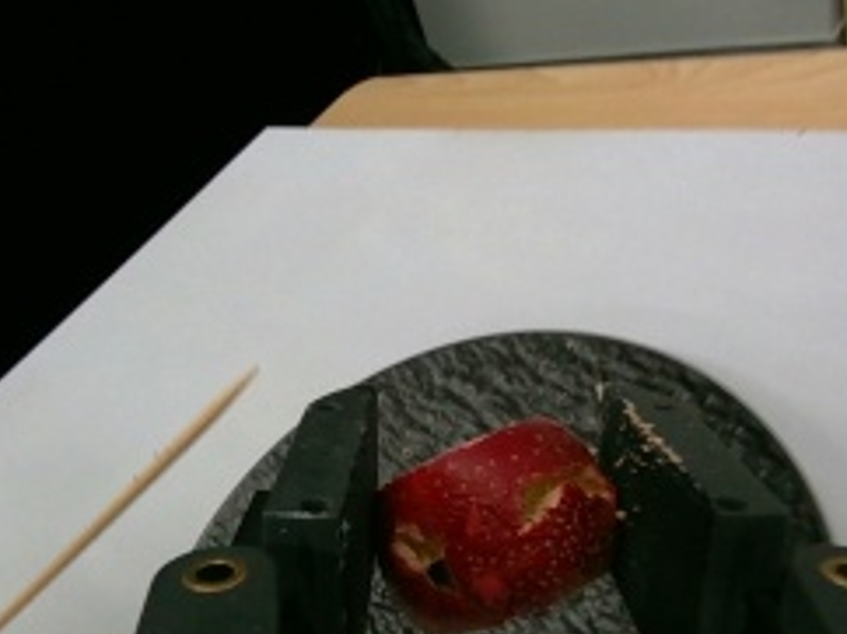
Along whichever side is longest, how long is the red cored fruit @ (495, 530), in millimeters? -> 29
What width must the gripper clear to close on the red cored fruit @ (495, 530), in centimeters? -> 2.1
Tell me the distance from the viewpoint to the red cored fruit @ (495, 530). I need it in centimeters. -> 8.6
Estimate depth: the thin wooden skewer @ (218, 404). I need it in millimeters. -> 375
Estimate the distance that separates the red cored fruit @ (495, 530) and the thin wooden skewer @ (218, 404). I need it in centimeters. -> 30.9
